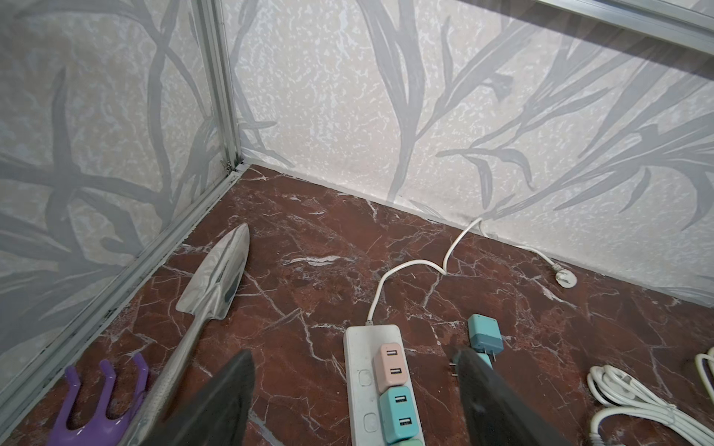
Query: Advance the TCP 300 millimetres along its approach direction: would it remain short of the metal trowel? Write 1 for yes and 0 for no.
Result: 0
Query: Where is the metal trowel left-right relative to the gripper fingers, and how far (millimeters)?
Result: Left 208 millimetres.
